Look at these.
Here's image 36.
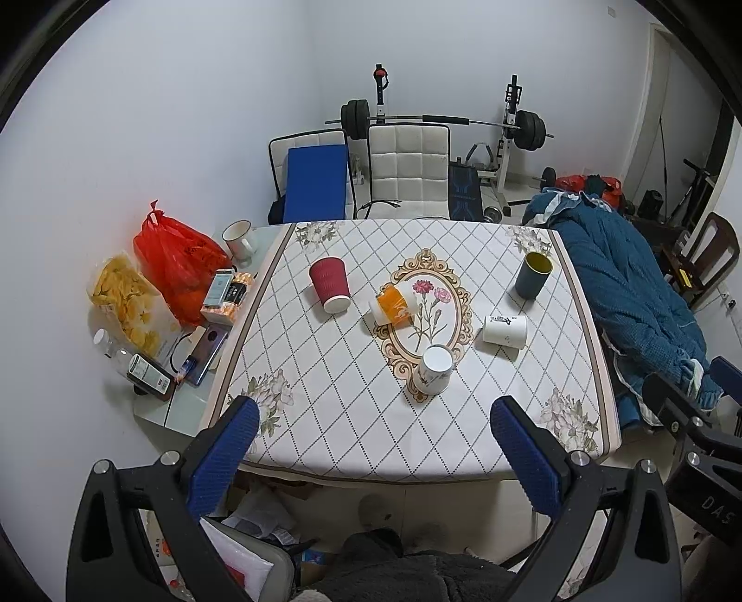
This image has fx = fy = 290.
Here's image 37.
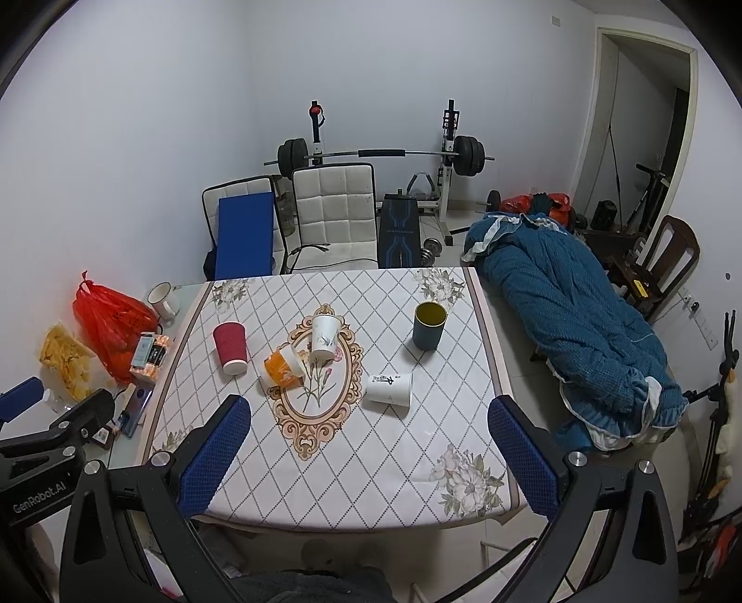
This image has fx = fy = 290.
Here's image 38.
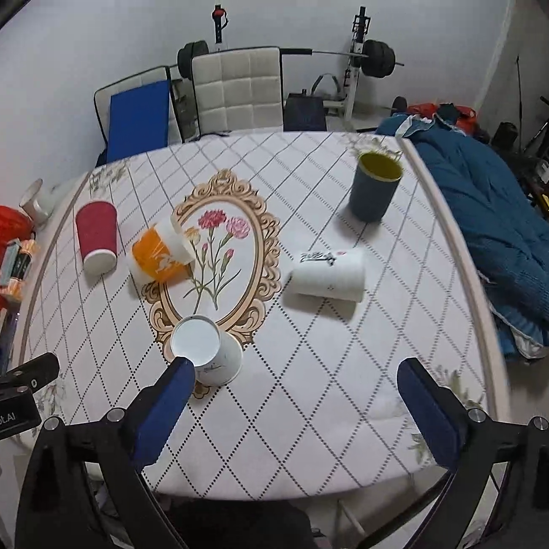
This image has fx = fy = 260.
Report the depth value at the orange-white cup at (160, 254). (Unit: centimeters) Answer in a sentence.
I'd say 28.0 cm.
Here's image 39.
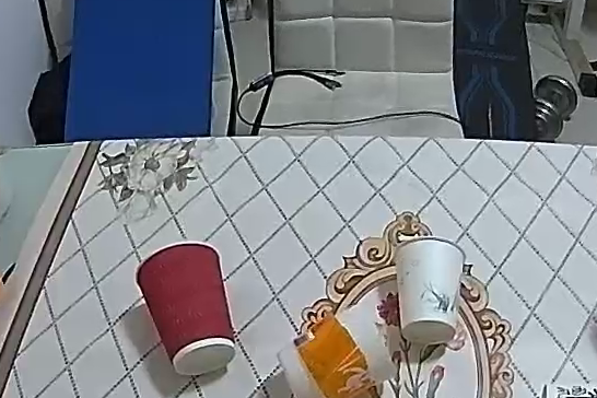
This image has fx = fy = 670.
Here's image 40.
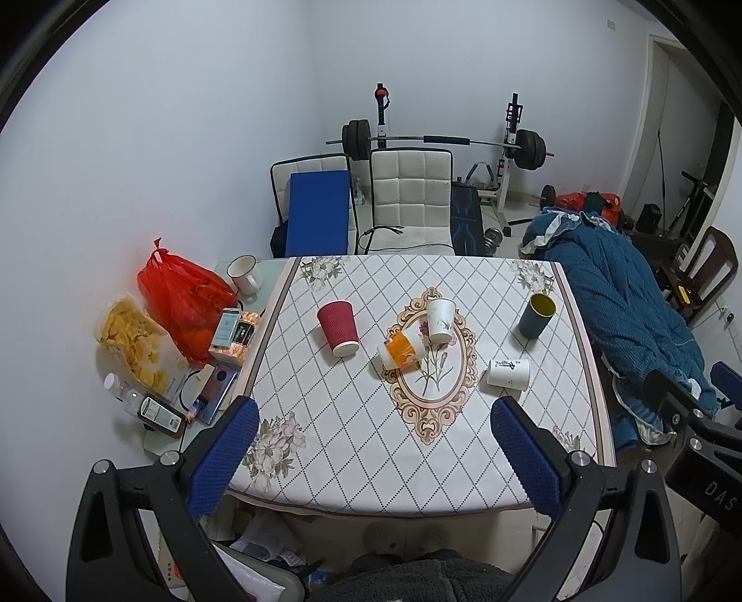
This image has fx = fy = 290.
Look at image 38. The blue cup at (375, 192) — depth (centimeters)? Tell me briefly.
Looks like 31.4 cm.
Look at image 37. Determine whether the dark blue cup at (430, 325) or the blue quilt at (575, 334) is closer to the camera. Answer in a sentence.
I'd say the dark blue cup.
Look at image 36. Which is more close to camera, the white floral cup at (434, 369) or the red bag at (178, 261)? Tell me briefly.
Going with the white floral cup.
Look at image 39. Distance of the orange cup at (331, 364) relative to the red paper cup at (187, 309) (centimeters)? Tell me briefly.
14.4 cm
